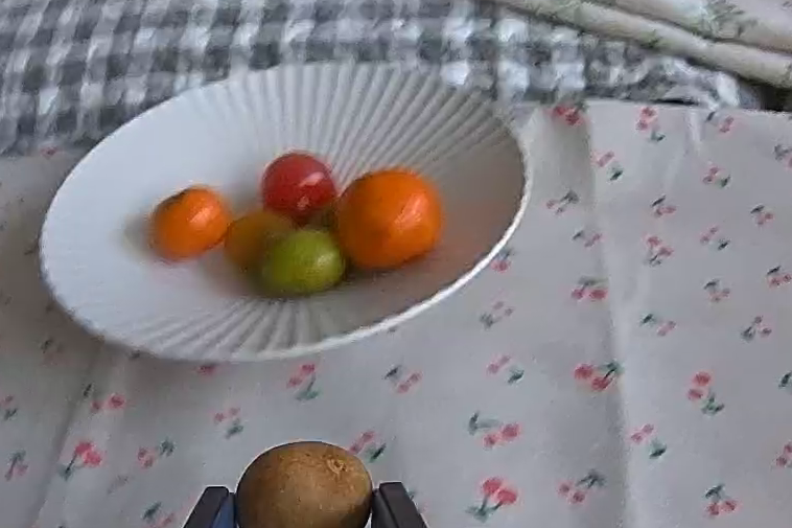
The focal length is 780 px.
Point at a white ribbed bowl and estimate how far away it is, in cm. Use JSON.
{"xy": [366, 119], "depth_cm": 38.6}
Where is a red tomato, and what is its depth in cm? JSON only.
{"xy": [296, 185], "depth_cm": 33.9}
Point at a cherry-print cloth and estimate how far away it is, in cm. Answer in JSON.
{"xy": [766, 345], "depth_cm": 26.6}
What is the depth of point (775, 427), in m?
0.241
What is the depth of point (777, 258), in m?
0.293
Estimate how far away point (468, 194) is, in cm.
32.5
